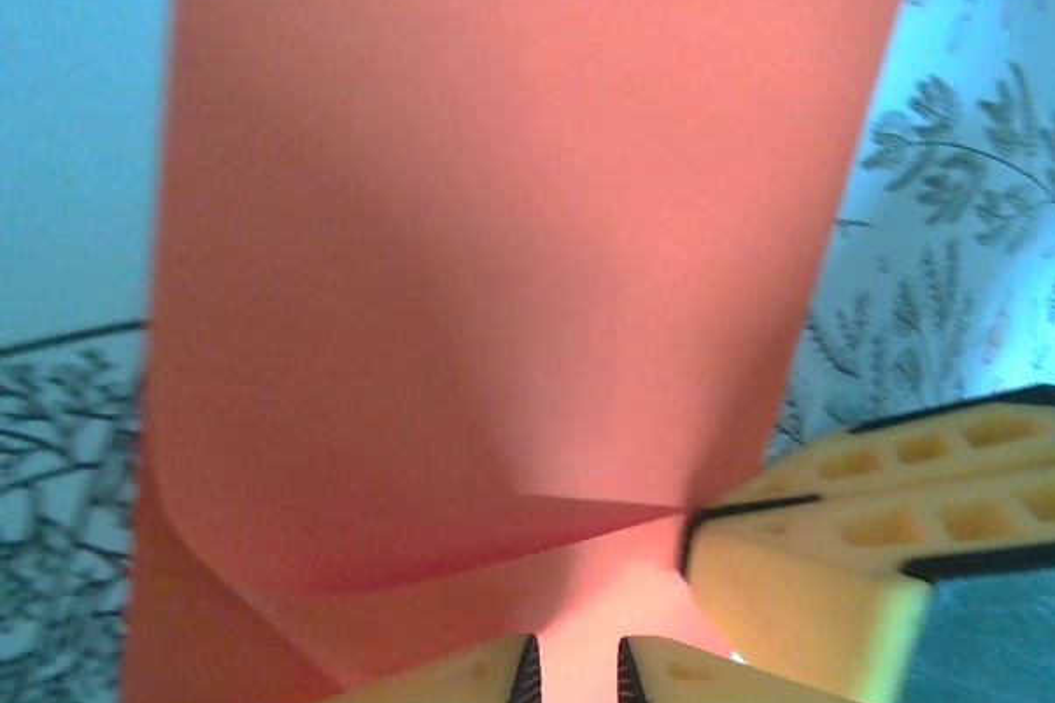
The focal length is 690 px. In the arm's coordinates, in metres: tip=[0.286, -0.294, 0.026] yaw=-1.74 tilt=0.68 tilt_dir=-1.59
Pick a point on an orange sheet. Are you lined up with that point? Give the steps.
Orange sheet: at (493, 242)
Going straight down, the gripper lands at: (531, 624)
Gap right in the image: about -0.003 m
Gap up in the image: about 0.055 m
Image right, in the arm's axes = (cos(yaw), sin(yaw)) = (cos(-1.74), sin(-1.74)) = (-0.168, -0.986)
Image up, in the arm's axes = (-sin(yaw), cos(yaw)) = (0.986, -0.168)
Move = gap right * image right + gap up * image up = -0.003 * (-0.168, -0.986) + 0.055 * (0.986, -0.168) = (0.055, -0.006) m
New position = tip + move = (0.286, -0.294) + (0.055, -0.006) = (0.341, -0.300) m
Length of the move = sqrt(0.055^2 + (-0.006)^2) = 0.055 m
Lined up (within 0.02 m)? 0.055 >= 0.02, so no
